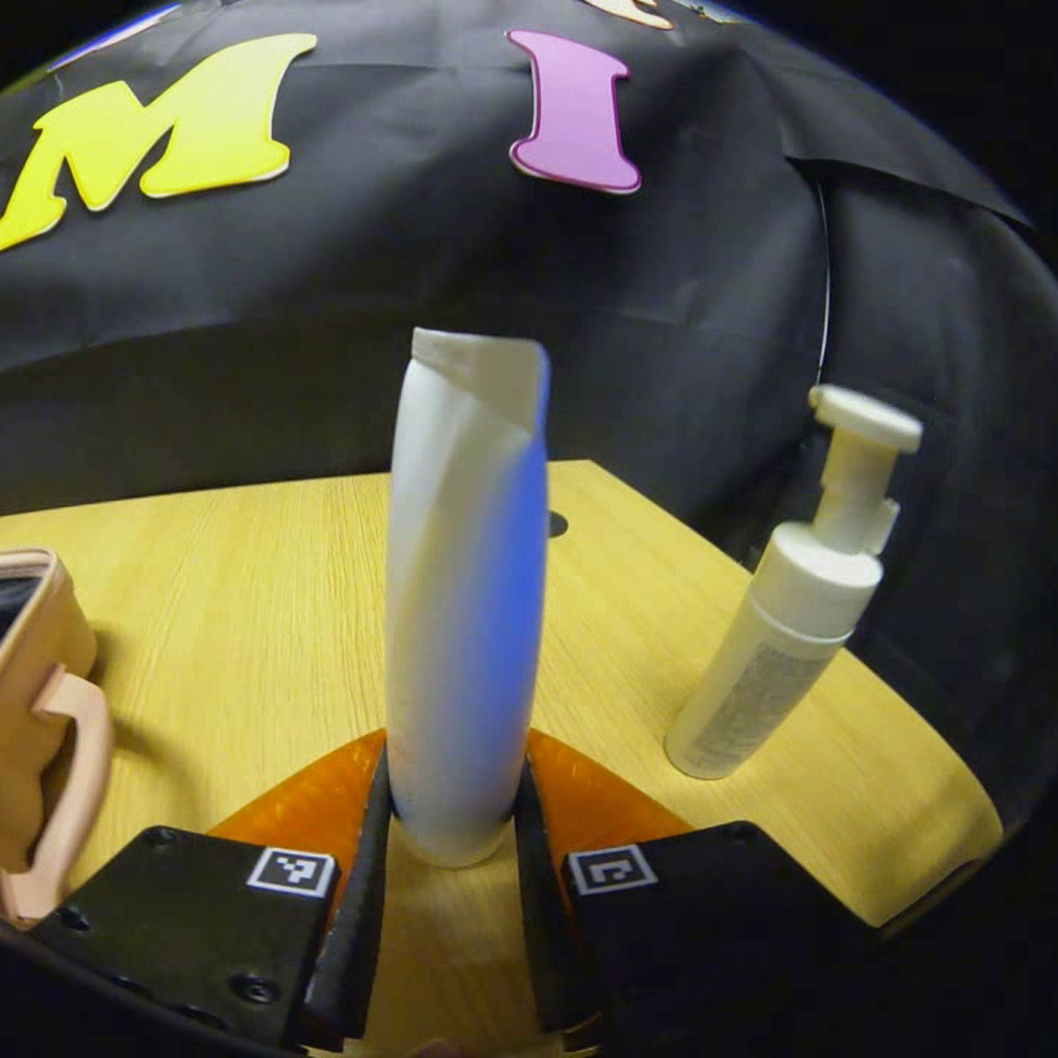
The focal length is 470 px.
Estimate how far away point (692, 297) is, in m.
0.410
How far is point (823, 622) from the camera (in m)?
0.103
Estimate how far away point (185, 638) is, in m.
0.230
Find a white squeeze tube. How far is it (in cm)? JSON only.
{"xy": [468, 519], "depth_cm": 7.4}
